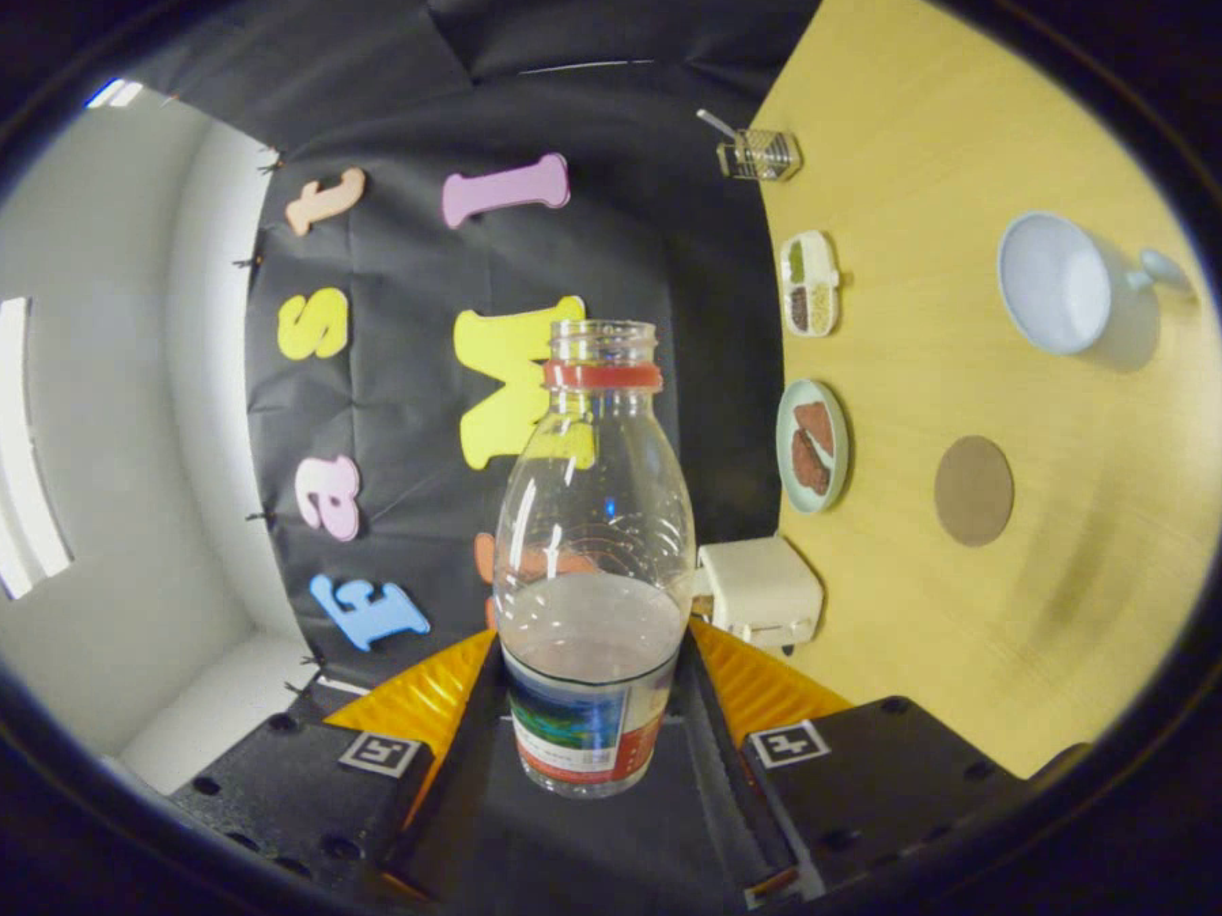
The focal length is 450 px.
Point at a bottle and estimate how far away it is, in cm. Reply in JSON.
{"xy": [591, 547], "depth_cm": 10.2}
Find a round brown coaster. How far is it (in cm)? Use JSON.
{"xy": [967, 474], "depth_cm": 26.8}
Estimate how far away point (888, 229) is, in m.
0.331
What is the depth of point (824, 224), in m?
0.474
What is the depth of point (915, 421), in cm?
35.2
